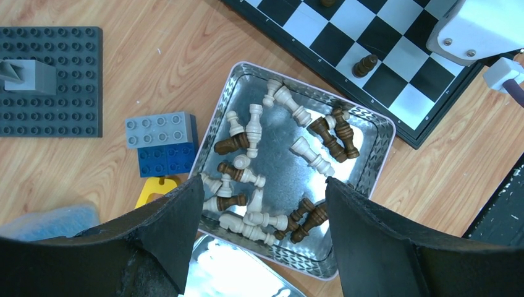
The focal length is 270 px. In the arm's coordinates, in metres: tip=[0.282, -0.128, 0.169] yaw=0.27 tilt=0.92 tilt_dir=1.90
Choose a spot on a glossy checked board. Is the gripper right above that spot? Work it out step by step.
Glossy checked board: pixel (413, 86)
Spot straight below the gripper: (275, 170)
Offset right in the image ≈ 0.147 m
Offset up in the image ≈ 0.091 m
Image right, in the arm's axes = (cos(yaw), sin(yaw)) = (cos(0.27), sin(0.27)) = (0.964, 0.267)
Image up, in the arm's axes = (-sin(yaw), cos(yaw)) = (-0.267, 0.964)
Move = offset right * image right + offset up * image up = 0.147 * (0.964, 0.267) + 0.091 * (-0.267, 0.964) = (0.117, 0.127) m
New position = tip + move = (0.282, -0.128) + (0.117, 0.127) = (0.399, -0.001) m
Distance to move = sqrt(0.117^2 + 0.127^2) = 0.173 m
Lined up (within 0.02 m)? 0.173 >= 0.02, so no
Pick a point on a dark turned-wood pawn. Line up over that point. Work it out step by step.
Dark turned-wood pawn: pixel (319, 126)
Spot straight below the gripper: (275, 170)
Offset right in the image ≈ 0.048 m
Offset up in the image ≈ 0.048 m
Image right, in the arm's axes = (cos(yaw), sin(yaw)) = (cos(0.27), sin(0.27)) = (0.964, 0.267)
Image up, in the arm's axes = (-sin(yaw), cos(yaw)) = (-0.267, 0.964)
Move = offset right * image right + offset up * image up = 0.048 * (0.964, 0.267) + 0.048 * (-0.267, 0.964) = (0.033, 0.059) m
New position = tip + move = (0.282, -0.128) + (0.033, 0.059) = (0.315, -0.069) m
Distance to move = sqrt(0.033^2 + 0.059^2) = 0.068 m
Lined up before moving (within 0.02 m)? 0.068 >= 0.02, so no
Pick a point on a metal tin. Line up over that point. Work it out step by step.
Metal tin: pixel (295, 182)
Spot straight below the gripper: (275, 170)
Offset right in the image ≈ 0.023 m
Offset up in the image ≈ -0.013 m
Image right, in the arm's axes = (cos(yaw), sin(yaw)) = (cos(0.27), sin(0.27)) = (0.964, 0.267)
Image up, in the arm's axes = (-sin(yaw), cos(yaw)) = (-0.267, 0.964)
Move = offset right * image right + offset up * image up = 0.023 * (0.964, 0.267) + (-0.013) * (-0.267, 0.964) = (0.026, -0.006) m
New position = tip + move = (0.282, -0.128) + (0.026, -0.006) = (0.308, -0.134) m
Distance to move = sqrt(0.026^2 + (-0.006)^2) = 0.027 m
Lined up before moving (within 0.02 m)? 0.027 >= 0.02, so no
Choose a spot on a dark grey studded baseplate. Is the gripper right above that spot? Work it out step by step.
Dark grey studded baseplate: pixel (62, 114)
Spot straight below the gripper: (275, 170)
Offset right in the image ≈ -0.245 m
Offset up in the image ≈ 0.062 m
Image right, in the arm's axes = (cos(yaw), sin(yaw)) = (cos(0.27), sin(0.27)) = (0.964, 0.267)
Image up, in the arm's axes = (-sin(yaw), cos(yaw)) = (-0.267, 0.964)
Move = offset right * image right + offset up * image up = -0.245 * (0.964, 0.267) + 0.062 * (-0.267, 0.964) = (-0.253, -0.006) m
New position = tip + move = (0.282, -0.128) + (-0.253, -0.006) = (0.029, -0.134) m
Distance to move = sqrt((-0.253)^2 + (-0.006)^2) = 0.253 m
Lined up (within 0.02 m)? 0.253 >= 0.02, so no
